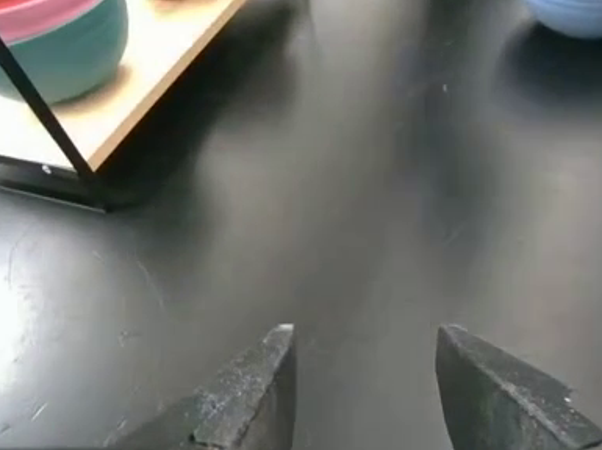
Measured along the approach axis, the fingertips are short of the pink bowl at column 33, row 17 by 27 cm.
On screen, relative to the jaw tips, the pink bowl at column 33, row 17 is higher.
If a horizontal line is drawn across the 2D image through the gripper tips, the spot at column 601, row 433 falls below it.
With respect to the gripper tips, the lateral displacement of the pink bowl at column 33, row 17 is 20 cm to the left.
